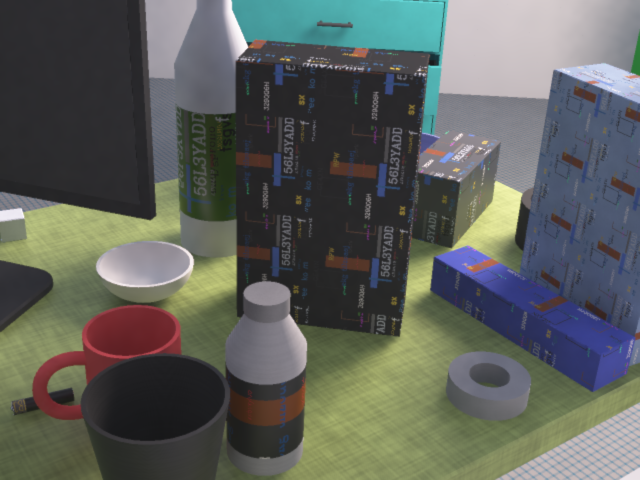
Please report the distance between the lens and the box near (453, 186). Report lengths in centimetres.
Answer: 87.2
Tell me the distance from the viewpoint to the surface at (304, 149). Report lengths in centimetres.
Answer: 68.5
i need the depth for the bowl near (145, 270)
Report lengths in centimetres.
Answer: 82.2
